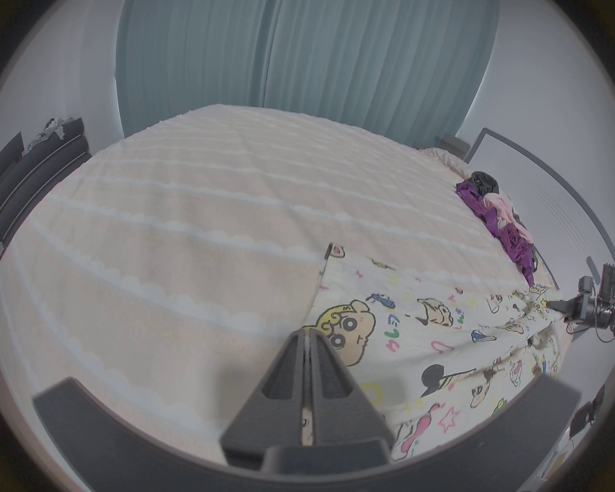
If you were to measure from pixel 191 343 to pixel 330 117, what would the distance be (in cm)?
150.8

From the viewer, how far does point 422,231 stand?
252 mm

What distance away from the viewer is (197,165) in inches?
9.98

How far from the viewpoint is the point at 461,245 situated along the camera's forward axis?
0.861 ft

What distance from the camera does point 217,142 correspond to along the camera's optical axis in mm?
336

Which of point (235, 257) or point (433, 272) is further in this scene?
point (433, 272)

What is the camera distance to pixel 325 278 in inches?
6.00

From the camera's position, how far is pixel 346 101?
1029mm

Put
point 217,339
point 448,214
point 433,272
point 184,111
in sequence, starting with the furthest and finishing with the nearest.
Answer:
point 184,111
point 448,214
point 433,272
point 217,339

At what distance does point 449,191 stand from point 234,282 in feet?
2.43

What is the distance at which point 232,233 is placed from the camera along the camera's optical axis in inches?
6.75

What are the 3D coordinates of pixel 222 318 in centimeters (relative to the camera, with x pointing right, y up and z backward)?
(-6.4, -5.5, -11.5)

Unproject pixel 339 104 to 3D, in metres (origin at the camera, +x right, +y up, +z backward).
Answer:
(0.247, 1.067, -1.048)

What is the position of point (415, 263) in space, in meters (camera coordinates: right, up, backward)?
(0.139, -0.023, -0.197)

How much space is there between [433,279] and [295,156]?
1.122ft

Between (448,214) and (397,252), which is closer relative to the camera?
(397,252)

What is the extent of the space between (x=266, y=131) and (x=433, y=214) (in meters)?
0.52

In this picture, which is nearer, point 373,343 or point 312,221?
point 373,343

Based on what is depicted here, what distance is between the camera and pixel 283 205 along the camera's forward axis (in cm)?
21.9

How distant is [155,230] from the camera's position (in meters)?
0.15

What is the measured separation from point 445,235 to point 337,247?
0.800 feet

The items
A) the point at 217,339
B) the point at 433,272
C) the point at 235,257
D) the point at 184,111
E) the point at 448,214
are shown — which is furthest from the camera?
the point at 184,111

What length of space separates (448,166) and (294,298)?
4.180ft
